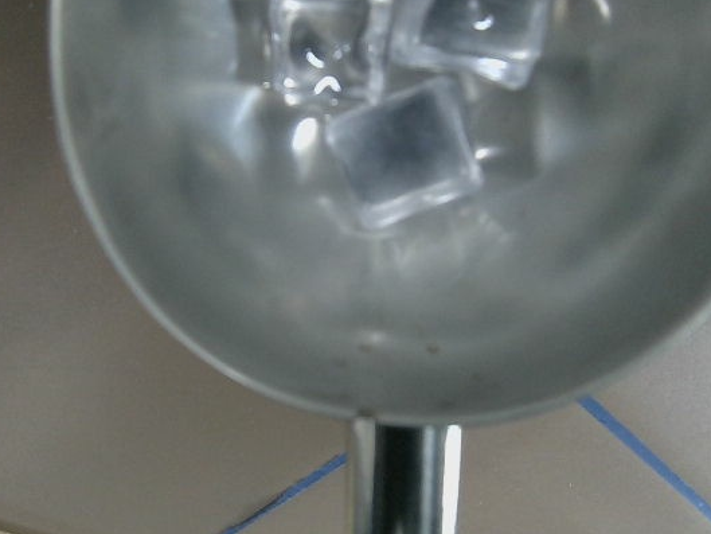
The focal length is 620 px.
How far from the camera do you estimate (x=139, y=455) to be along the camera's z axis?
1.284ft

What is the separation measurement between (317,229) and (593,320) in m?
0.055

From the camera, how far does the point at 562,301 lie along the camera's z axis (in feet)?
0.363

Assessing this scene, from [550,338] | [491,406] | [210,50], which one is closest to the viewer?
[491,406]

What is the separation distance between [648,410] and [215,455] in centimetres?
29.6

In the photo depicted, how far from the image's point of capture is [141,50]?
11.7cm

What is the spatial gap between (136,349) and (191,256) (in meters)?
0.246

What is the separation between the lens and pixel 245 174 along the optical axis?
0.129m

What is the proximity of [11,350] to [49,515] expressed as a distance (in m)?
0.159

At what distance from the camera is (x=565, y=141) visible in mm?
130

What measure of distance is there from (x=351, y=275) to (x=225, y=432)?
0.985 feet

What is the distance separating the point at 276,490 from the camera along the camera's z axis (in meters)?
0.435

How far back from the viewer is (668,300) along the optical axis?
0.343ft

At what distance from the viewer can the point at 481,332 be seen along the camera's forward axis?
0.103 m

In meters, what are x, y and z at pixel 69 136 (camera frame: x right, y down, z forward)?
(-0.050, -0.023, 0.107)

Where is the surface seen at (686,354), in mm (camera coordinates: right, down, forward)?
(211, 56, 405)

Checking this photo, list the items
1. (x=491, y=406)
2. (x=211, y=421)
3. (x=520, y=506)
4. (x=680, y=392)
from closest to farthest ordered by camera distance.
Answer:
(x=491, y=406) → (x=211, y=421) → (x=680, y=392) → (x=520, y=506)

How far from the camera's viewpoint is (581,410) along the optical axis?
42.6 cm

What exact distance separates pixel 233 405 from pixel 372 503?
1.024 feet

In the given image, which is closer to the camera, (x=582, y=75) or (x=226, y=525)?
(x=582, y=75)

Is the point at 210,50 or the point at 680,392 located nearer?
the point at 210,50

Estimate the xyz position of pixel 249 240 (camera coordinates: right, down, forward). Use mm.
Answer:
(-21, -5, 122)

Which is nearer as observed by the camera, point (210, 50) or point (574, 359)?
point (574, 359)
